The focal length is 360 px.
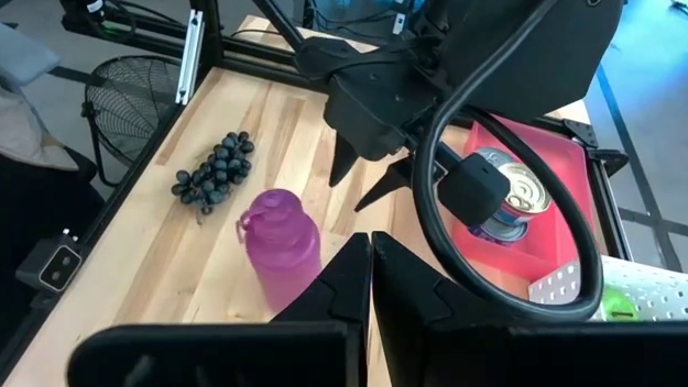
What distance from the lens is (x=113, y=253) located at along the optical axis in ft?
1.457

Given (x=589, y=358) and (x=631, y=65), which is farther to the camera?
(x=631, y=65)

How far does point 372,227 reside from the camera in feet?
1.726

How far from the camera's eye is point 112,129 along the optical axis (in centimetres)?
119.4

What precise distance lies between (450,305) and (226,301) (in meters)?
0.420

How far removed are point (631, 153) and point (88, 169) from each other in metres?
2.589

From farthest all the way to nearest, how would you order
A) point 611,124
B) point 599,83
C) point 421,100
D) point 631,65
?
point 631,65 → point 599,83 → point 611,124 → point 421,100

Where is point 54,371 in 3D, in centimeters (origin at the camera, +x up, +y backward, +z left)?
(-18.5, -36.9, 30.1)

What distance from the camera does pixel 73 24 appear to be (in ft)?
2.099

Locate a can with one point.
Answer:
(512,196)

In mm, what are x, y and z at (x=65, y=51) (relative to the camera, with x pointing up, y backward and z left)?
(711, -1753, 1388)

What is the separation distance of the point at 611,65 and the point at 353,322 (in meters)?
3.362

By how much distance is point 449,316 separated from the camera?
60mm

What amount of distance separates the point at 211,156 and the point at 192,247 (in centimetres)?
13.3

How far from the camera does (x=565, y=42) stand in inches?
5.53

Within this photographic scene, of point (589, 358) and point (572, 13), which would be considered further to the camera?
point (572, 13)

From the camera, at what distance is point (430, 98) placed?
0.671 feet

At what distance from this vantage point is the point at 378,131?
0.194m

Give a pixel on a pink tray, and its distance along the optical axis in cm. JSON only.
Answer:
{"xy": [552, 239], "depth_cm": 56.3}
